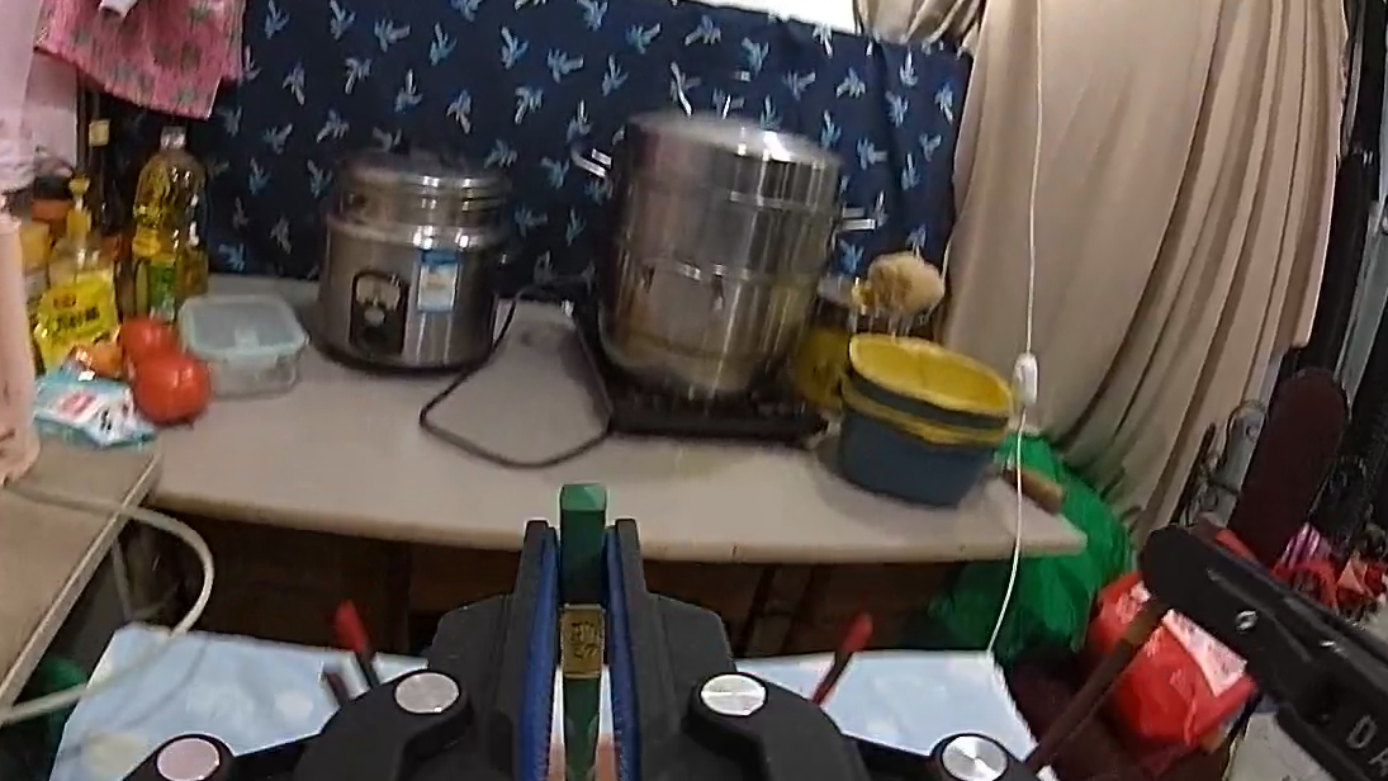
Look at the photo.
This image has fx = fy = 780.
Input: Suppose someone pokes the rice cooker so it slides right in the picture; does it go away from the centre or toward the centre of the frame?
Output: Toward the centre.
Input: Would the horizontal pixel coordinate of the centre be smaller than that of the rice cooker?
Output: No.
